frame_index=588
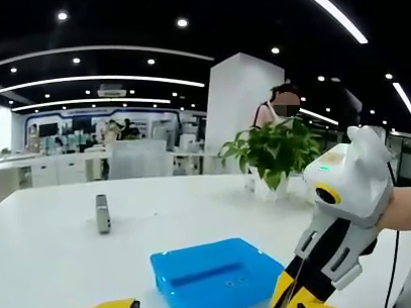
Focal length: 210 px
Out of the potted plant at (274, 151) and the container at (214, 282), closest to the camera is the container.
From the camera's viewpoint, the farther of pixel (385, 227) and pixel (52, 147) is pixel (52, 147).
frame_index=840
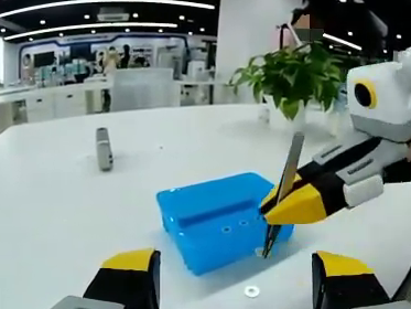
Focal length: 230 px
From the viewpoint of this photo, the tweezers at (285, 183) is 17.9 centimetres away.
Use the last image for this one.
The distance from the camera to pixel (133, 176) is 47.2 centimetres.
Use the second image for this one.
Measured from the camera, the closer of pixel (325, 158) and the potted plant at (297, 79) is pixel (325, 158).
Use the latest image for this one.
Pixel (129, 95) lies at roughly 163.0 centimetres from the camera.
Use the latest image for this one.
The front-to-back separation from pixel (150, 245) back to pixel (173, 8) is 417.7 centimetres.
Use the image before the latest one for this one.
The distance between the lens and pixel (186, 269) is 30.3 centimetres.
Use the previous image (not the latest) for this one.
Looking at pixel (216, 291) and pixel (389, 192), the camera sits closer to pixel (389, 192).
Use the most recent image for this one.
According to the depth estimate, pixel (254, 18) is 270.5 centimetres from the camera.
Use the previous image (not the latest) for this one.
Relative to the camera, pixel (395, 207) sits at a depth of 14.1 centimetres.
